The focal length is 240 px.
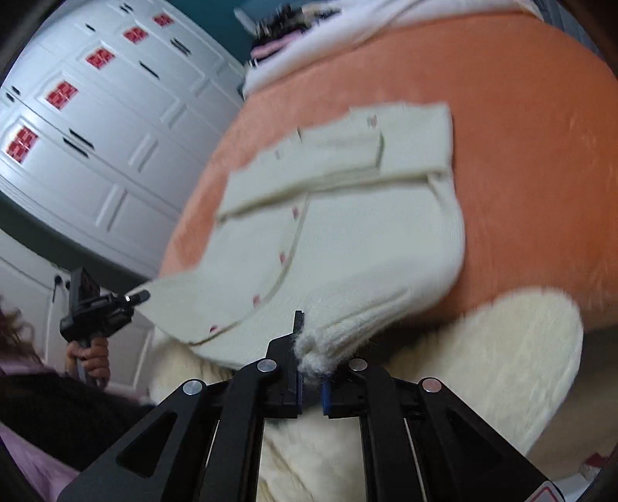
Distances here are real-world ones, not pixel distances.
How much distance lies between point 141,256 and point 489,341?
1475mm

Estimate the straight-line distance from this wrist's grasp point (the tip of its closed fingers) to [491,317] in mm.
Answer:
192

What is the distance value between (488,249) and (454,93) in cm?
34.2

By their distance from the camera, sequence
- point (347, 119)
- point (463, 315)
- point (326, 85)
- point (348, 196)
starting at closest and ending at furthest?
point (463, 315) < point (348, 196) < point (347, 119) < point (326, 85)

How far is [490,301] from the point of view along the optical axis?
0.644ft

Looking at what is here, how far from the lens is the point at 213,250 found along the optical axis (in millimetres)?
474

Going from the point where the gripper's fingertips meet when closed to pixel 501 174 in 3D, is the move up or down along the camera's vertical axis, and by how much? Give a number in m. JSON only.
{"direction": "up", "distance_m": 0.152}

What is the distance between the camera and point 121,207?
99.7 centimetres

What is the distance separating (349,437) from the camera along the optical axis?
21.4 centimetres

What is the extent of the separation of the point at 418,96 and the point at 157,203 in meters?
1.395

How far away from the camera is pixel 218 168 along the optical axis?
757 millimetres

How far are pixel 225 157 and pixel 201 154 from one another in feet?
2.832

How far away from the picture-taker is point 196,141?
1.366 metres

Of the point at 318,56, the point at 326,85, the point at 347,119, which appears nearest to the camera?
the point at 347,119

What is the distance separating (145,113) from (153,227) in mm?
775

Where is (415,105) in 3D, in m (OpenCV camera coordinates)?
(0.200, -0.300, 0.357)

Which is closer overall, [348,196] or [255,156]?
[348,196]

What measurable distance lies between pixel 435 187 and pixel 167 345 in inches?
22.54

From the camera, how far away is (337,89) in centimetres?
55.3

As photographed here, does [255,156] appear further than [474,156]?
Yes

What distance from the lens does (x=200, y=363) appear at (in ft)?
1.120

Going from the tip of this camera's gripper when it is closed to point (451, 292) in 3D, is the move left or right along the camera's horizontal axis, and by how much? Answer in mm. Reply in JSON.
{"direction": "right", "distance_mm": 150}

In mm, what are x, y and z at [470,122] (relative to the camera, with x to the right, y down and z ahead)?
(261, -230, 279)

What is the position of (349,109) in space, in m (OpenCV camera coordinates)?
(0.088, -0.357, 0.472)

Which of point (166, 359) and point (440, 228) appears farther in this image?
point (166, 359)

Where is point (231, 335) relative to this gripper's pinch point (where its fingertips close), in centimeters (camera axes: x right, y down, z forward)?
(-10.7, 6.1, 16.5)

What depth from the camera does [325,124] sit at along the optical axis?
0.490m
